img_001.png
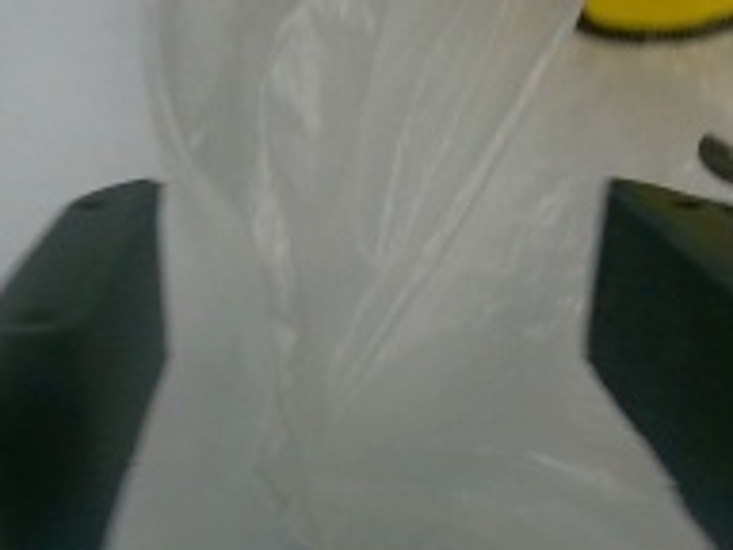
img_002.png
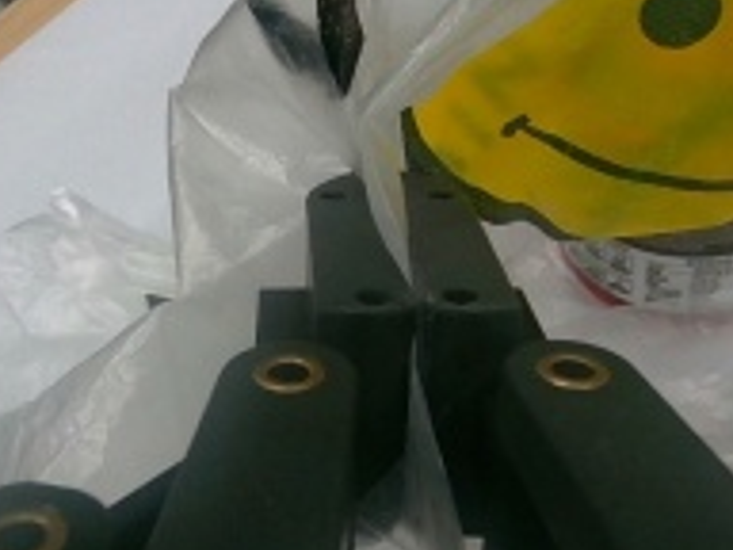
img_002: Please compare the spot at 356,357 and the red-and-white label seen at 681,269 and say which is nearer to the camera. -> The spot at 356,357
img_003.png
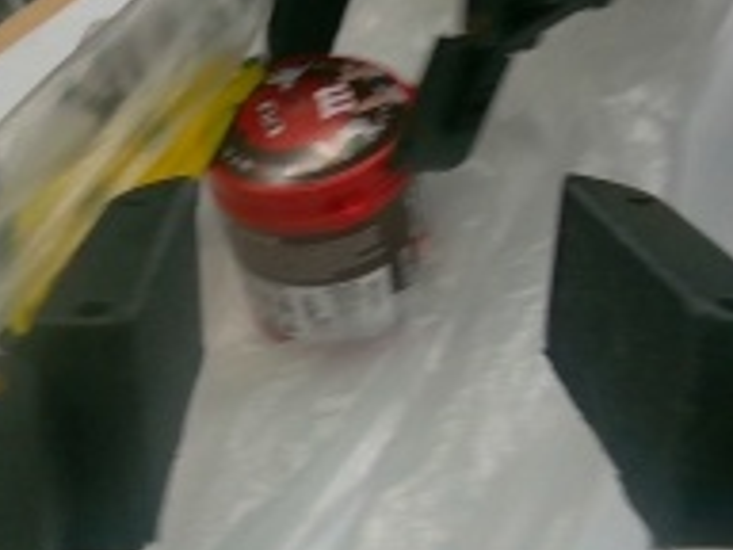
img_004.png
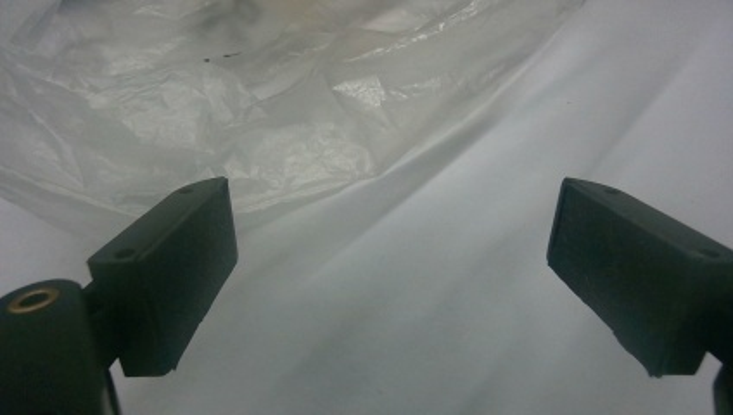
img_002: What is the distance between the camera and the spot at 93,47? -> 13 inches
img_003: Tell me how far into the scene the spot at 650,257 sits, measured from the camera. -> 3 inches
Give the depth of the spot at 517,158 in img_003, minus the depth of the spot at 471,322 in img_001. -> 6 inches
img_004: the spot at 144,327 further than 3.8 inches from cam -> No
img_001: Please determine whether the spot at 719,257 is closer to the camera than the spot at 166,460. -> Yes
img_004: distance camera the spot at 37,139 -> 8 inches
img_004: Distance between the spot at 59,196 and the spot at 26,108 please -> 4 inches
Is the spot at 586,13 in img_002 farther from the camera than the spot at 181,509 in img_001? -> No
